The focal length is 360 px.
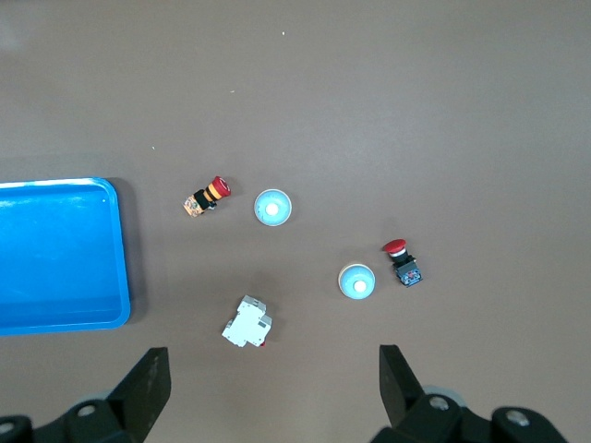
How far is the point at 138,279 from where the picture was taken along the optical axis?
64.2cm

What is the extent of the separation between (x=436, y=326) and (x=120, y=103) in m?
0.685

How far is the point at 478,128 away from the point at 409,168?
0.137 metres

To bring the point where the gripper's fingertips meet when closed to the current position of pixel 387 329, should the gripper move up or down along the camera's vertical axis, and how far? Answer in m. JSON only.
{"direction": "down", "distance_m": 0.137}

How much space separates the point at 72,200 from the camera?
24.47 inches

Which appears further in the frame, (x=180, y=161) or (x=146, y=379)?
(x=180, y=161)

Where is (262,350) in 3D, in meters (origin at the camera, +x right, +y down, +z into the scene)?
(-0.065, 0.236, 0.660)

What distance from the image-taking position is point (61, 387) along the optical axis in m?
0.664

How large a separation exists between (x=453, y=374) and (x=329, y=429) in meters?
0.259

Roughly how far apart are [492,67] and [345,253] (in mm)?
405

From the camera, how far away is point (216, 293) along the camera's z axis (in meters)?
0.646

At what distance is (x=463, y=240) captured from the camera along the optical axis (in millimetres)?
637

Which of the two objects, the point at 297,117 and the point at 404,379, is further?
the point at 297,117

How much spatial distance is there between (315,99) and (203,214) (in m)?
0.278

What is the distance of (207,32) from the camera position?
23.41 inches

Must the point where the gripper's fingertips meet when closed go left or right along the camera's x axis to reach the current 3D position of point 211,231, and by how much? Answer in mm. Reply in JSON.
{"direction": "left", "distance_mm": 142}

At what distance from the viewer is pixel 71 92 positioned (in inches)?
23.78

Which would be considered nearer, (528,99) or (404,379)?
(404,379)

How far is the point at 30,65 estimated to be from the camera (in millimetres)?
599

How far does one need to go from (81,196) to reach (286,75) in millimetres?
413

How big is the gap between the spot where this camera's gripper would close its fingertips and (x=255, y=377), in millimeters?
555

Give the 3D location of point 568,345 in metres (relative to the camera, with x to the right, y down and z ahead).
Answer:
(0.505, 0.229, 0.660)

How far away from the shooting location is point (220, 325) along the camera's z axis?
653mm

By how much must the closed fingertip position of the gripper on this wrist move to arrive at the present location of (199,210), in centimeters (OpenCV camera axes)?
(-15.3, -8.0, 43.6)

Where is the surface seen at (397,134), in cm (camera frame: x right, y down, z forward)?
(17.2, -15.3, 61.6)
